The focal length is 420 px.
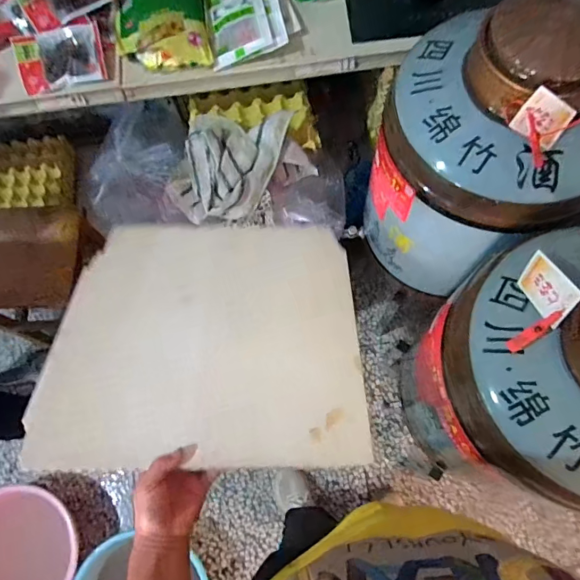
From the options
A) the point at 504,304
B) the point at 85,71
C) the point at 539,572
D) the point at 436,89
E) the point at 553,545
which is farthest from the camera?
the point at 553,545

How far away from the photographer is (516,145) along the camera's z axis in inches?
23.65

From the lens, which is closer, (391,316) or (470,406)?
(470,406)

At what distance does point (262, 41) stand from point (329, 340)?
2.166 feet

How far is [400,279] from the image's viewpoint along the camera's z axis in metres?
0.97

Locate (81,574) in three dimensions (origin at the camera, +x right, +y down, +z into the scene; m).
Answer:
(-0.550, 0.756, 1.076)

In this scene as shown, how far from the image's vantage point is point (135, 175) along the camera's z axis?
124.4 centimetres

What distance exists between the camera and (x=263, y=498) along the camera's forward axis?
121.6 centimetres

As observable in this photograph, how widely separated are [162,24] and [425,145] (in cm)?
63.5

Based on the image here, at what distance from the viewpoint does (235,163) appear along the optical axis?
897mm

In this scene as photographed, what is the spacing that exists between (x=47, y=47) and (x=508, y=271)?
990 mm

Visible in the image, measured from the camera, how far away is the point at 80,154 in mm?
1416

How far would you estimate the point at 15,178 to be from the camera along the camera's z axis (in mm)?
1332

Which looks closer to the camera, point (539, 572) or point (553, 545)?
point (539, 572)

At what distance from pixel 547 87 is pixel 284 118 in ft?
1.68

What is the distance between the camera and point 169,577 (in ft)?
1.30

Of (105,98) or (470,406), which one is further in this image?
(105,98)

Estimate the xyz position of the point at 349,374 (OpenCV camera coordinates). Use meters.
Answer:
(0.076, 0.109, 0.524)

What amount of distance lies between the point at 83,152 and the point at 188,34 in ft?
2.33

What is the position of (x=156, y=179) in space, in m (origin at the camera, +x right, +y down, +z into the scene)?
(-0.386, -0.319, 1.258)

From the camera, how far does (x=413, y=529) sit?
0.34 m

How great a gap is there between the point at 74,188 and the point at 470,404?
1359mm

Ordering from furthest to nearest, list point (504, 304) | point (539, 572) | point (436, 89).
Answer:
point (436, 89), point (504, 304), point (539, 572)
